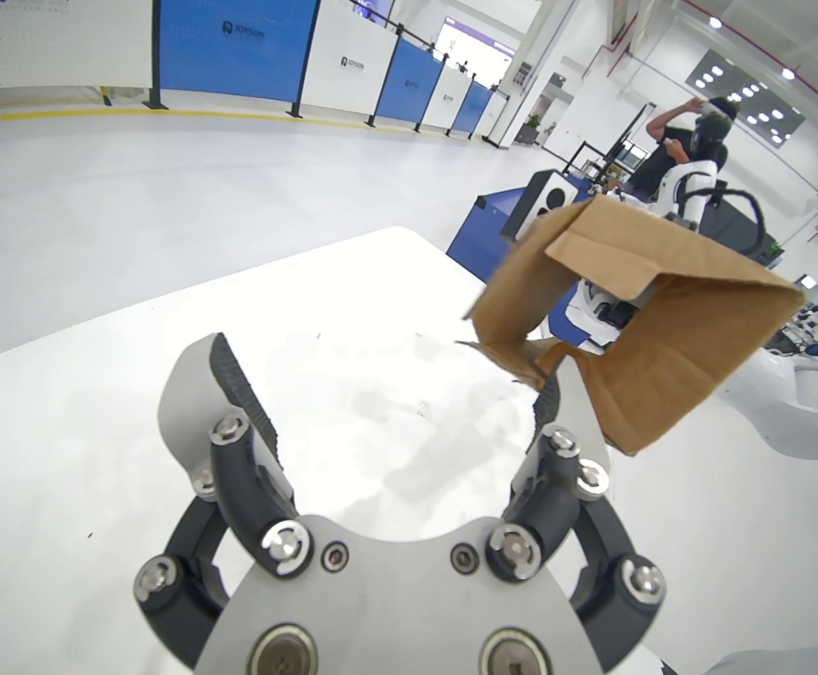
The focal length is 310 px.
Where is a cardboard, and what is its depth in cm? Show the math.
Pixel: (717, 305)
Endpoints: (521, 239), (723, 379)
Apparent span = √((723 − 521)² + (379 − 239)²) = 246 px
Real span ≈ 8.4 cm
Depth = focal length × real span ÷ apparent span = 310 × 8.4 ÷ 246 = 10.6 cm
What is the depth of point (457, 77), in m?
4.57
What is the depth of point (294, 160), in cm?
243.3
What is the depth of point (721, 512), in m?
1.72
